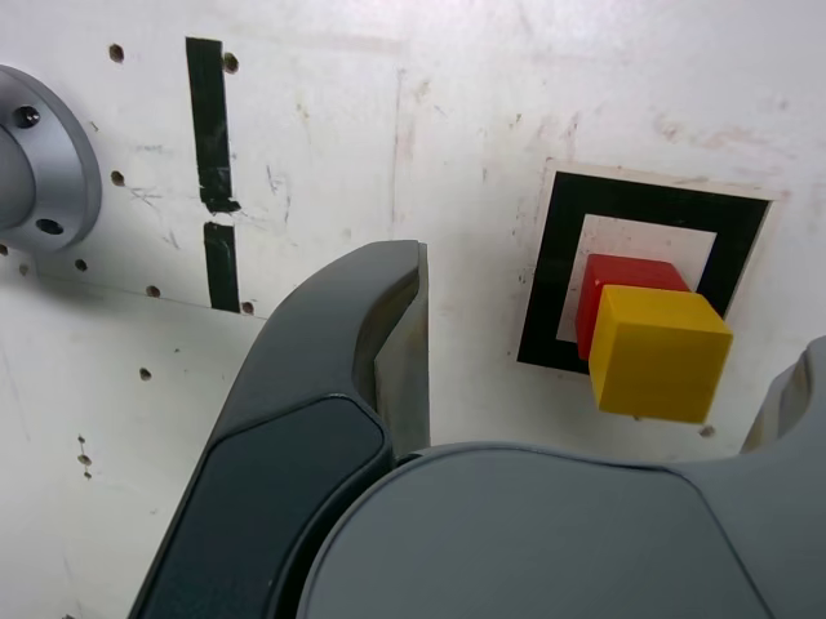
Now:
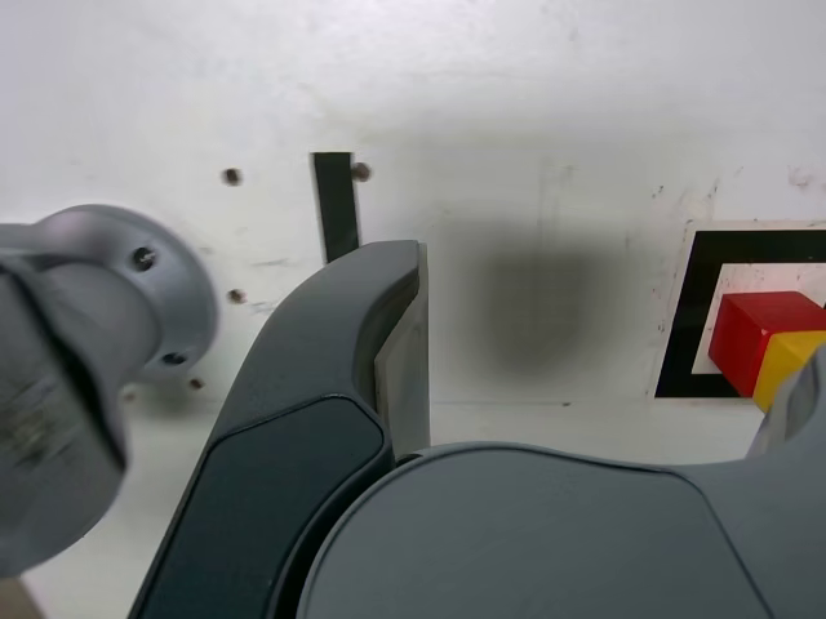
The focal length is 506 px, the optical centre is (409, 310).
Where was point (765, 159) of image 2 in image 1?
[628, 98]
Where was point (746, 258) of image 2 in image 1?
[611, 211]
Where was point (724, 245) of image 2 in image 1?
[587, 192]
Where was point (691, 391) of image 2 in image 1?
[554, 359]
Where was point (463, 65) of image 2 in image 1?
out of view
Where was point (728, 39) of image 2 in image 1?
out of view
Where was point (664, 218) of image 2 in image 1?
[522, 152]
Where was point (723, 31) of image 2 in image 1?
out of view
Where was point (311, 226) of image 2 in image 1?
[185, 114]
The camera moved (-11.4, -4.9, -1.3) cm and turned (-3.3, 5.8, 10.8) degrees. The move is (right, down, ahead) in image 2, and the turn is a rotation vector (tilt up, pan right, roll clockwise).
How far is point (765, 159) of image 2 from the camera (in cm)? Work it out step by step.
In image 1: (628, 98)
Lens distortion: small
With the camera's turn undone = (628, 98) rotated by (3.3, -5.8, -10.8) degrees = (530, 38)
Shift in x = 530 - 765 = -235 px
Pixels from centre = 530 - 409 = 121 px
Depth = (focal length * move right - pixels from centre * move ahead) / shift = (506 * (-11.4) - 121 * (-1.3)) / (-235) = (-5768.4 - (-157.3)) / (-235) = -5611.1 / (-235) = 23.9 cm
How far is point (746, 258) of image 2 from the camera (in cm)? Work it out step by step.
In image 1: (611, 211)
Lens distortion: small
With the camera's turn undone = (611, 211) rotated by (3.3, -5.8, -10.8) degrees = (532, 153)
Shift in x = 532 - 746 = -214 px
Pixels from centre = 532 - 409 = 123 px
Depth = (focal length * move right - pixels from centre * move ahead) / shift = (506 * (-11.4) - 123 * (-1.3)) / (-214) = (-5768.4 - (-159.9)) / (-214) = -5608.5 / (-214) = 26.2 cm
